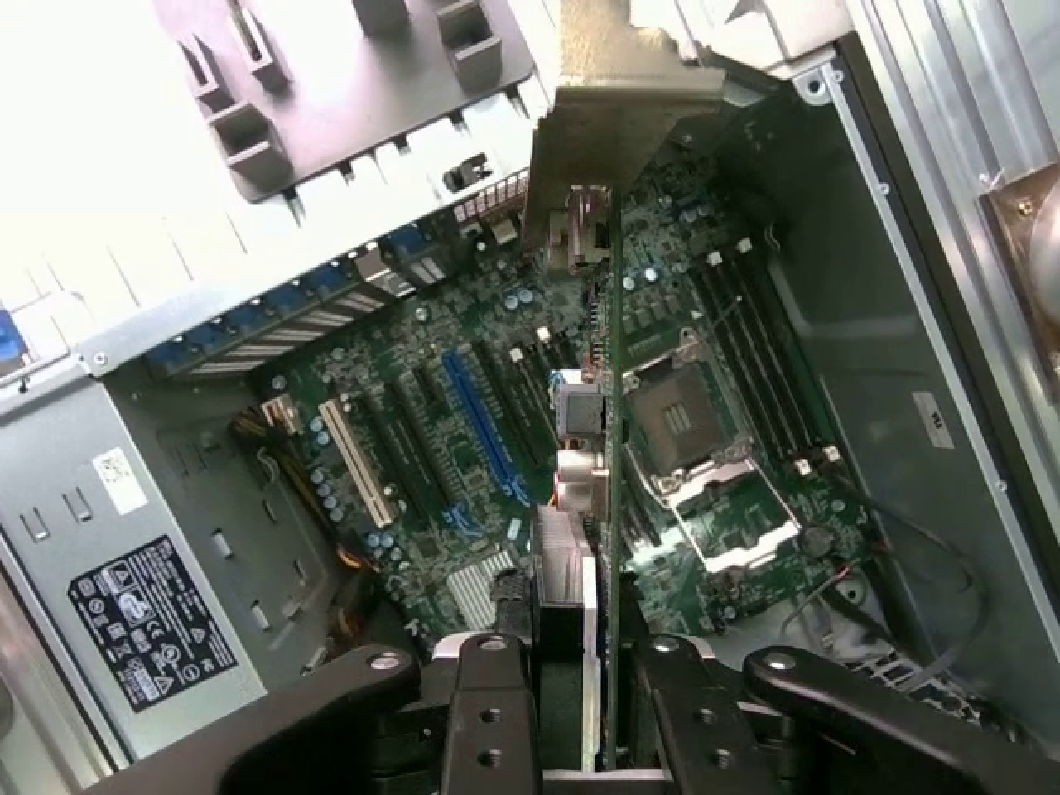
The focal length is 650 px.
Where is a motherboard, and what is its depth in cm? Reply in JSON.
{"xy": [418, 413], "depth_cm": 41.7}
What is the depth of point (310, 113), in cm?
41.7
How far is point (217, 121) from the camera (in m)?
0.376
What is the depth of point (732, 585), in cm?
42.6
